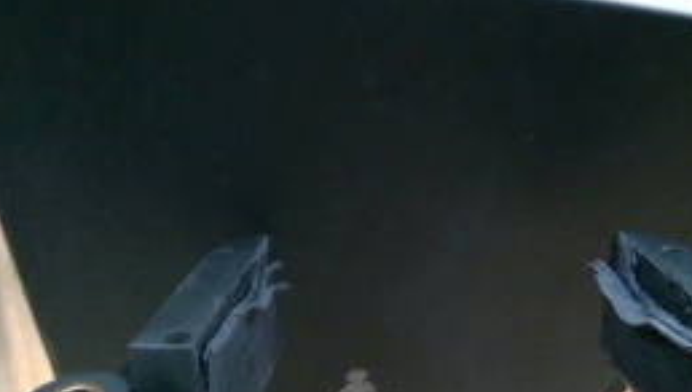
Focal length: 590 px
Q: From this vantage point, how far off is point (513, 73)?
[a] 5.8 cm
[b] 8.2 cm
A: [b] 8.2 cm
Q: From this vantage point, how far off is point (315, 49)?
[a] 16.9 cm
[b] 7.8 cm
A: [b] 7.8 cm
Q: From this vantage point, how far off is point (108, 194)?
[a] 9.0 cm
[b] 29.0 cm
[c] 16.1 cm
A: [a] 9.0 cm
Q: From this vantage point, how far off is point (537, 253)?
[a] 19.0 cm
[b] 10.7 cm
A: [b] 10.7 cm
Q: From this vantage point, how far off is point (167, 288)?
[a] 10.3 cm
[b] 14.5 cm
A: [a] 10.3 cm
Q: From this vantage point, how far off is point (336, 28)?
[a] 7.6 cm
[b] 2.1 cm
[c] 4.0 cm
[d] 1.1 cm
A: [a] 7.6 cm
